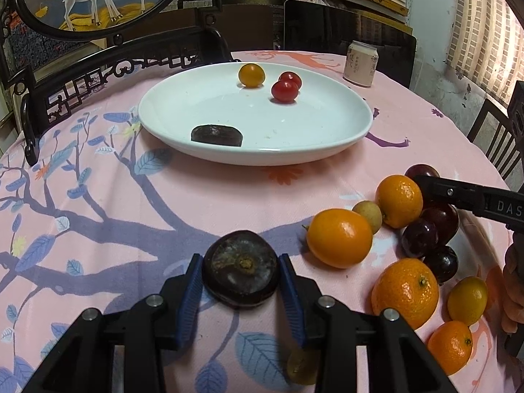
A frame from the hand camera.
I'm curious how wide the dark fruit at [240, 264] is. Use millimetres. Digits only.
Answer: 39
The white plate vs the dark fruit at [240, 264], which is nearer the lens?
Answer: dark fruit
